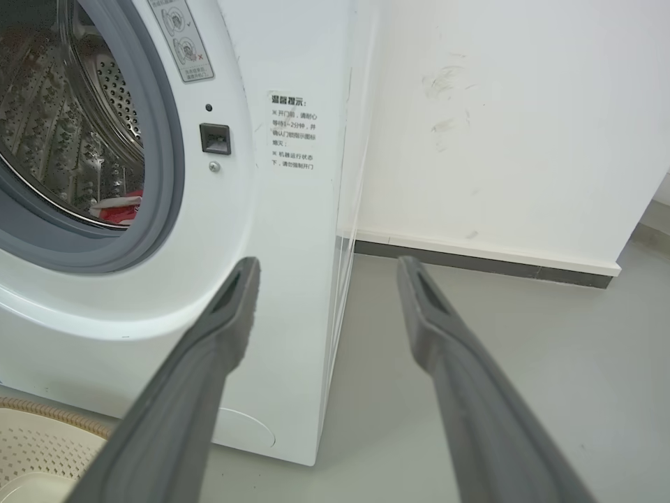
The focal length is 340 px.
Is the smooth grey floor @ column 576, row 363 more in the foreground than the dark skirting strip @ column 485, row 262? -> yes
